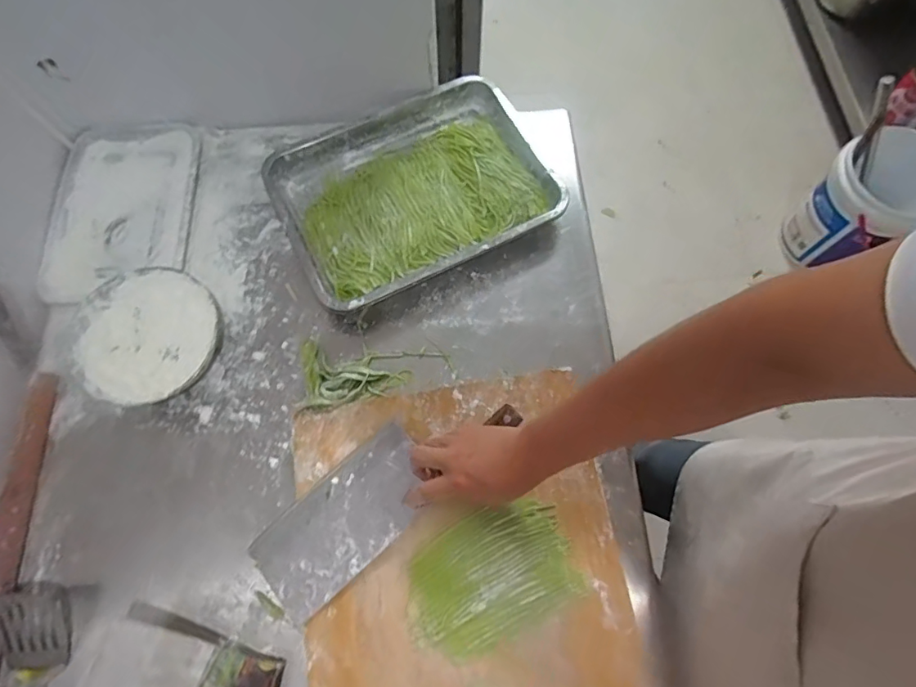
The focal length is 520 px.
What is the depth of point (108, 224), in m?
0.777
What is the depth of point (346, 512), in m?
0.604
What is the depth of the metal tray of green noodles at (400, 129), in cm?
77.5
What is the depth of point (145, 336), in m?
0.650
